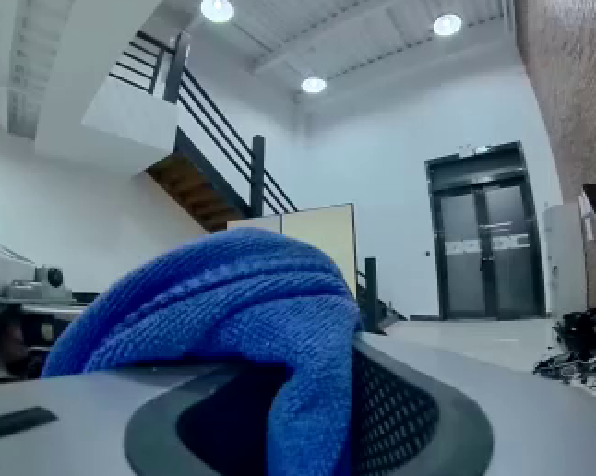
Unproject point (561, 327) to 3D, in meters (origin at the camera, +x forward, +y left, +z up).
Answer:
(2.802, -3.457, -1.329)

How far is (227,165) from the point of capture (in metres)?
5.065

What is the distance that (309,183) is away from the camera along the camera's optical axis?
7.512 meters

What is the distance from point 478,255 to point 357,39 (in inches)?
221.84

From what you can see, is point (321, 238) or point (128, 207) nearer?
point (321, 238)

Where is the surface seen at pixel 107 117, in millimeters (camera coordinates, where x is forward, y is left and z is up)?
(2625, 2166, 1287)

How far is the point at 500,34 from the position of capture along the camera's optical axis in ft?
14.087

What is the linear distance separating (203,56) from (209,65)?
0.238m

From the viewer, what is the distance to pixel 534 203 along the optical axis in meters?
4.338

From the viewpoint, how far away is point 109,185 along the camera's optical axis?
3870 millimetres

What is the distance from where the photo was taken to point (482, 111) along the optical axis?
15.924 ft

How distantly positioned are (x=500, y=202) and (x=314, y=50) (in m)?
5.569

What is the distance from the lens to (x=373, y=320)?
495.0 centimetres

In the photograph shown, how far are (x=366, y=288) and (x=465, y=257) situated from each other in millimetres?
2254

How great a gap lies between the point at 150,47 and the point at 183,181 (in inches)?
85.62

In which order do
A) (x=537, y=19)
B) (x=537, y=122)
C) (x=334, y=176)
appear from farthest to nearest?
1. (x=334, y=176)
2. (x=537, y=122)
3. (x=537, y=19)

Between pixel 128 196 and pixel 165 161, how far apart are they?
2.868 feet

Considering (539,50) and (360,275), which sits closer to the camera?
(539,50)

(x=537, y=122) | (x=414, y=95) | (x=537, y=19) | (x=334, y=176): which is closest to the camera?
(x=537, y=19)

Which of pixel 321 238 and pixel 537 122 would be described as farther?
pixel 537 122

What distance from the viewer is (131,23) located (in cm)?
127.8

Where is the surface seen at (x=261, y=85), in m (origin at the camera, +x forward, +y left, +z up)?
(6.485, 0.997, 3.891)

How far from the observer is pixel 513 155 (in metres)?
4.557
